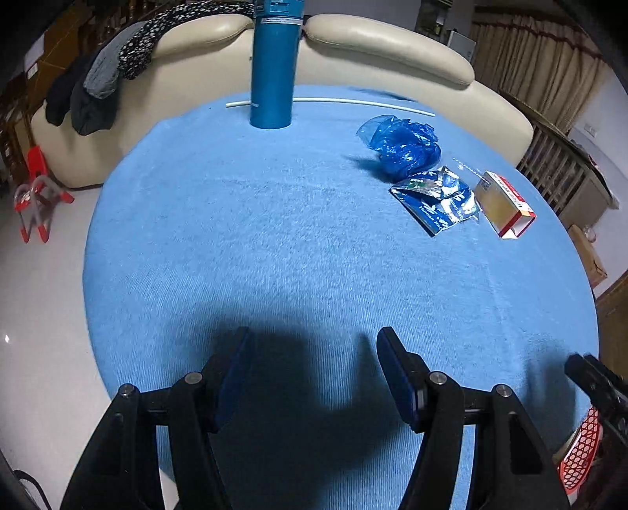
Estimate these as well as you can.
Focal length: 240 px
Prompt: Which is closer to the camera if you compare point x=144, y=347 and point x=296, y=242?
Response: point x=144, y=347

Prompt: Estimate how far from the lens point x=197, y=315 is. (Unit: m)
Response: 0.130

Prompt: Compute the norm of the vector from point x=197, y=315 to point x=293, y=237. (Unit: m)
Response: 0.087

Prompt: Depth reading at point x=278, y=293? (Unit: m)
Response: 0.147

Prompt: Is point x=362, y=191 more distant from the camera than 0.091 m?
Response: yes

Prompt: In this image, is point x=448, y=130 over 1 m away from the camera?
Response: no

